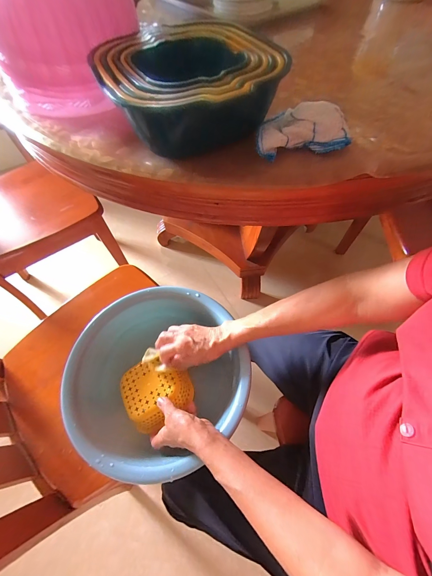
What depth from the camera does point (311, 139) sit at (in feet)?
1.127

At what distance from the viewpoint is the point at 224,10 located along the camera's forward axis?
24.23 inches

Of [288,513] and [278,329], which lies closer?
[288,513]

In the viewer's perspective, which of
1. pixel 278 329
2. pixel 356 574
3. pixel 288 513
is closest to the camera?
pixel 356 574

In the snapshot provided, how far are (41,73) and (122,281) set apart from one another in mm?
414

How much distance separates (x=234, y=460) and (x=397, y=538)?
167mm

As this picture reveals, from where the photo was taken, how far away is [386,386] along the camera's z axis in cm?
29.1

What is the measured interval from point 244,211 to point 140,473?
40.7cm

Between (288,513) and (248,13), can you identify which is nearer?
(288,513)

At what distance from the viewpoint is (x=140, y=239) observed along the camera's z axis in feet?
4.290

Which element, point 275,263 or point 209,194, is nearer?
point 209,194

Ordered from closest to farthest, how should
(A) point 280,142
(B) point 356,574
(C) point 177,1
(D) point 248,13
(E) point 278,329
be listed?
(B) point 356,574, (A) point 280,142, (E) point 278,329, (D) point 248,13, (C) point 177,1

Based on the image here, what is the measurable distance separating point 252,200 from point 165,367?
1.036 feet

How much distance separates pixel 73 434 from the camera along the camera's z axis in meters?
0.380

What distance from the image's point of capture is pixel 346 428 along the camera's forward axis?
0.982 ft

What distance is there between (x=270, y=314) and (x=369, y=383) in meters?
0.160

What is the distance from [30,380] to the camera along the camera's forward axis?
1.749 ft

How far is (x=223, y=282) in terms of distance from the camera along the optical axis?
3.845ft

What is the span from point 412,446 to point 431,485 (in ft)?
0.103

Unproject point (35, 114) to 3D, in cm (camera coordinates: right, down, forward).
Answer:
(-31.8, -30.5, 43.7)

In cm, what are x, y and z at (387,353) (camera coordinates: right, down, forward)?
(24.0, 9.2, 34.7)

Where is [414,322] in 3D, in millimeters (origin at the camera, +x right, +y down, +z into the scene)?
(218, 38, 273)

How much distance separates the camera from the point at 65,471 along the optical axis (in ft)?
1.485
